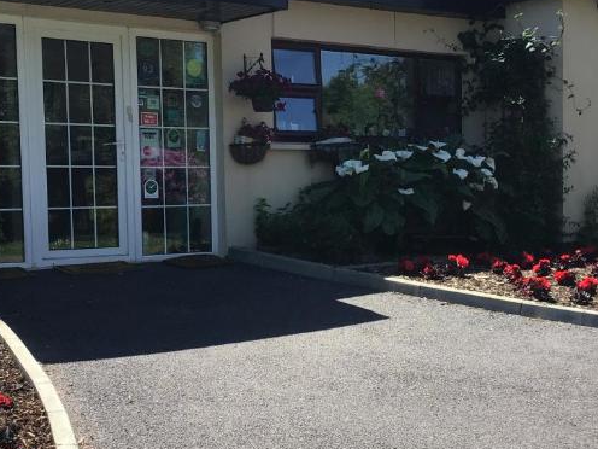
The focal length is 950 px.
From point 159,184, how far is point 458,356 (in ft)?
17.0

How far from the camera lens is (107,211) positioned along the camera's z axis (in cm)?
1072

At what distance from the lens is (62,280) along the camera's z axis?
9.55 m

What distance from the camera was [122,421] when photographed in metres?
5.46

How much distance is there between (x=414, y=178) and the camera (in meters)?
10.8

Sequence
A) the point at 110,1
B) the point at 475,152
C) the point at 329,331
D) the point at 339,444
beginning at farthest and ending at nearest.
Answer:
the point at 475,152 → the point at 110,1 → the point at 329,331 → the point at 339,444

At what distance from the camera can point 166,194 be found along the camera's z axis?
11.1 meters

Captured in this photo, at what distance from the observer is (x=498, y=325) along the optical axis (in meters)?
7.95

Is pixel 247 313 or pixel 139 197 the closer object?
pixel 247 313

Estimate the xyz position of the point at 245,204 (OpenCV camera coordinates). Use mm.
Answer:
(-641, -236, 11458)

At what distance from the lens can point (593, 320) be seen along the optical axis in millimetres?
7972

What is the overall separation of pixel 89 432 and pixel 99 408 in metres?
0.42

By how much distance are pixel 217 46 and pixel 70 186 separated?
242 centimetres

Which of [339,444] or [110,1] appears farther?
[110,1]

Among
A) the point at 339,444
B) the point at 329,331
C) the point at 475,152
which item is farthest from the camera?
the point at 475,152

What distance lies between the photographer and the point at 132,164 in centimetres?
1086

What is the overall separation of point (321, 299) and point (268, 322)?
104cm

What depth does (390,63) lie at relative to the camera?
12.7m

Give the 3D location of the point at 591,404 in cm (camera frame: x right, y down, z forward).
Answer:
(179, 110, 578)

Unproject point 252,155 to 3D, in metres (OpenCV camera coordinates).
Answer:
(-0.54, -0.81, 11.28)

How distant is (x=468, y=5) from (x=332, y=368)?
7638 mm

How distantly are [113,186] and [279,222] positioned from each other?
196cm

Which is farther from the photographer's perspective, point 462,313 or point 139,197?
point 139,197
